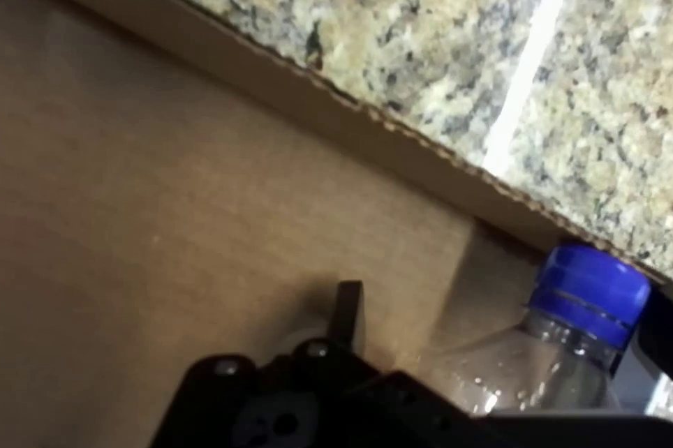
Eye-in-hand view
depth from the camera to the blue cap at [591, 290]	14.1 centimeters
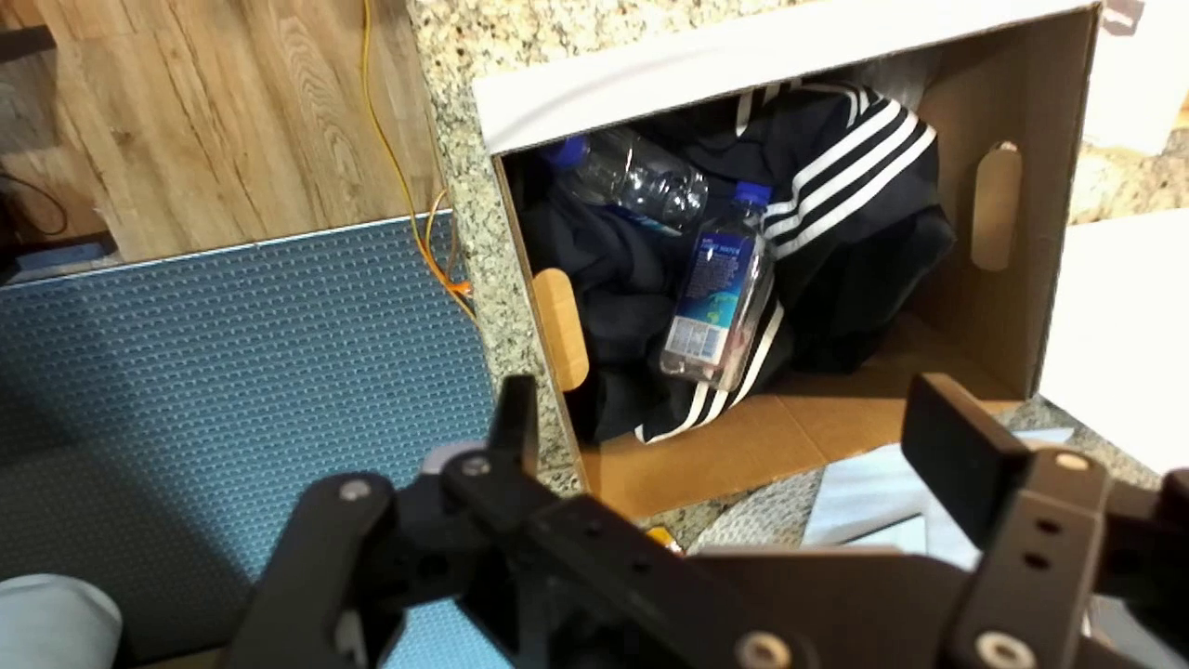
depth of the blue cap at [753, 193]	54.5 centimeters
